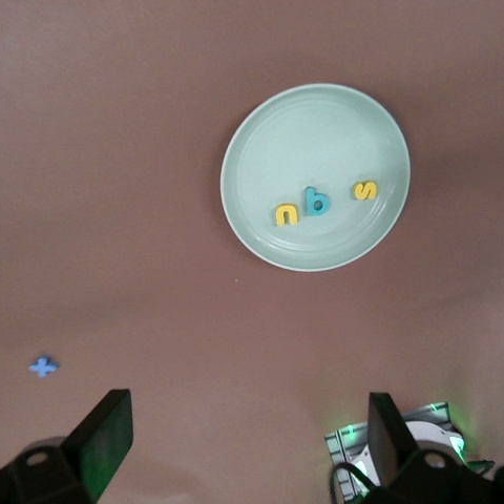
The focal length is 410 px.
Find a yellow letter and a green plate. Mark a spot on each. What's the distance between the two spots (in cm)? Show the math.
Yellow letter: pixel (284, 209), depth ≈ 44.7 cm
Green plate: pixel (326, 139), depth ≈ 42.2 cm
Gap across the image ≈ 8.3 cm
Depth gap = 44.7 - 42.2 = 2.5 cm
Straight-line distance = √(gap across the image² + depth gap²) = √(8.3² + 2.5²) = 8.7 cm
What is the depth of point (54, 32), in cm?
35.9
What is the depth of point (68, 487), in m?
0.092
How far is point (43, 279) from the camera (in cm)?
46.4
